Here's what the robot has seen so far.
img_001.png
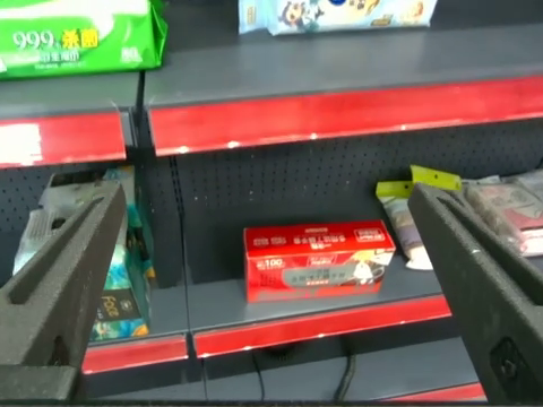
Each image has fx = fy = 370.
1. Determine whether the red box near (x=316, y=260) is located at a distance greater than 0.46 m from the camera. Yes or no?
yes
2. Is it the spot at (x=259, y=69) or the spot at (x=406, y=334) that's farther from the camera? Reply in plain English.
Checking the spot at (x=259, y=69) against the spot at (x=406, y=334), the farther from the camera turns out to be the spot at (x=406, y=334).
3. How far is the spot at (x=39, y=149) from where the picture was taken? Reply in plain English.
The spot at (x=39, y=149) lies at roughly 0.306 m from the camera.
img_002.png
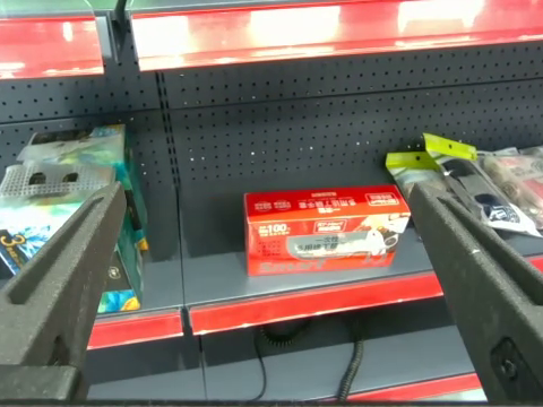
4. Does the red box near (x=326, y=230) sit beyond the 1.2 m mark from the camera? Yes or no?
no
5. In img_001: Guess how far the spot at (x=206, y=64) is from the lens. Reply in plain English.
The distance between the lens and the spot at (x=206, y=64) is 0.387 m.
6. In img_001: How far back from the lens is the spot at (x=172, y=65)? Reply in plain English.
The z-distance from the camera to the spot at (x=172, y=65) is 0.383 m.
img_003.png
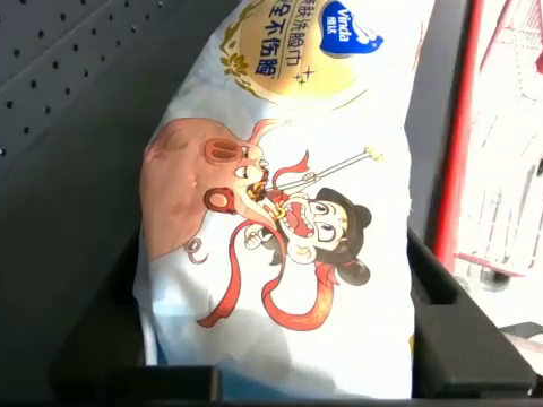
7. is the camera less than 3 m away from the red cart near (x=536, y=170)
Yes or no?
yes
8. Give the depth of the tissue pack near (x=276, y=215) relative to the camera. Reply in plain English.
The distance between the lens and the tissue pack near (x=276, y=215) is 0.081 m.
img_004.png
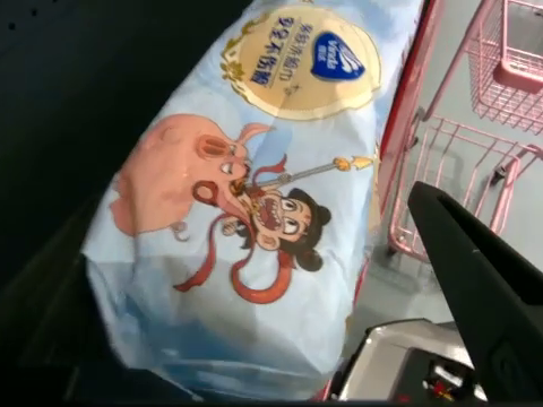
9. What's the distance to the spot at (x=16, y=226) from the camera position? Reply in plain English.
The spot at (x=16, y=226) has a depth from the camera of 0.212 m.
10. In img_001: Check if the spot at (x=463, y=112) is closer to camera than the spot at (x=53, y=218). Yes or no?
yes
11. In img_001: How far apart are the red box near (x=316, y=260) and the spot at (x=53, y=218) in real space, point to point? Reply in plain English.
The spot at (x=53, y=218) lies at a distance from the red box near (x=316, y=260) of about 0.392 m.
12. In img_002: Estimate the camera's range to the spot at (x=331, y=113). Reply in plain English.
The depth of the spot at (x=331, y=113) is 0.723 m.
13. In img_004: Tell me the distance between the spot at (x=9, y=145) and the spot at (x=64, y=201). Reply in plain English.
The distance of the spot at (x=9, y=145) from the spot at (x=64, y=201) is about 0.064 m.
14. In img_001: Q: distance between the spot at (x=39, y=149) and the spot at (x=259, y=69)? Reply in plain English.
The distance from the spot at (x=39, y=149) to the spot at (x=259, y=69) is 0.218 m.
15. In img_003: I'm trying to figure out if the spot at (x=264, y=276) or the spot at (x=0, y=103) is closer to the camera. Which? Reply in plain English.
In the comparison between the spot at (x=264, y=276) and the spot at (x=0, y=103), the closer to the camera is the spot at (x=264, y=276).
